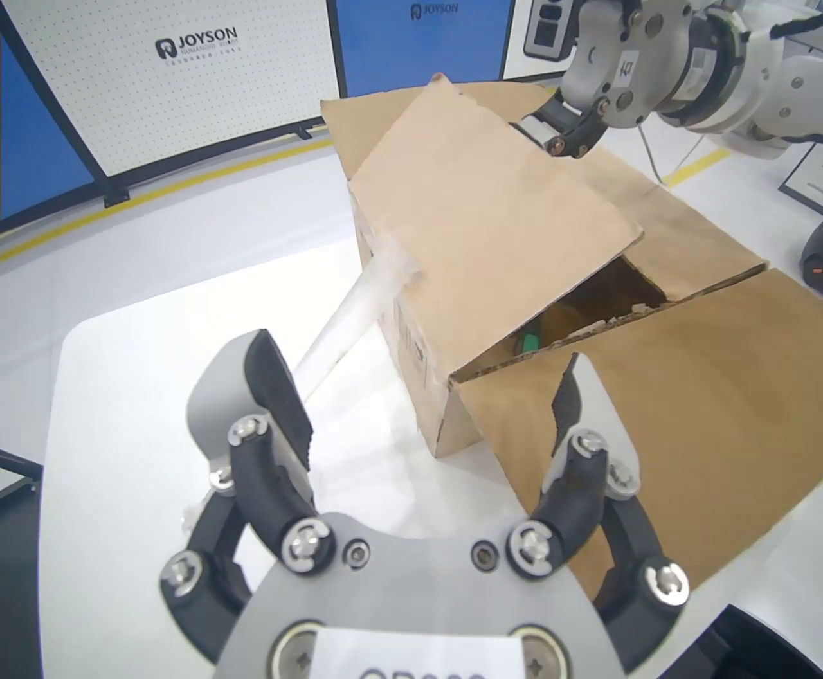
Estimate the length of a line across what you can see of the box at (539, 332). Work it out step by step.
Actual size ≈ 34.3 cm
Edge pixels: (448, 453), (653, 184)
Apparent size = √((653 - 448)² + (453 - 184)²) = 338 px
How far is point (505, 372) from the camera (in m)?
0.174
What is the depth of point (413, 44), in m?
1.999
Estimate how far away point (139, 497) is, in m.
0.273
